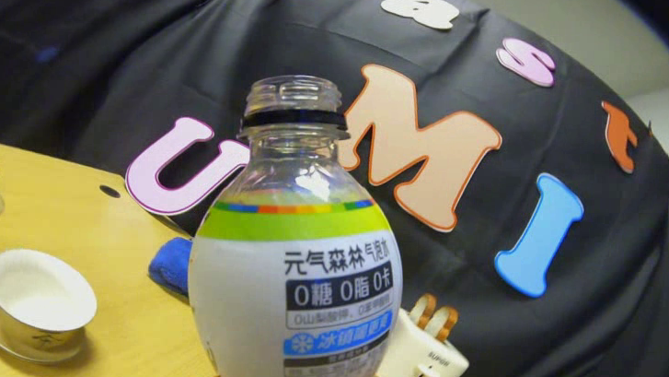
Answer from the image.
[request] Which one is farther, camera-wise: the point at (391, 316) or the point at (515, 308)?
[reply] The point at (515, 308).
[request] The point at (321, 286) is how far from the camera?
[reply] 0.061m.
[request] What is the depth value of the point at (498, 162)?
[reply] 0.488m.
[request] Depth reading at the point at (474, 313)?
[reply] 0.408m.
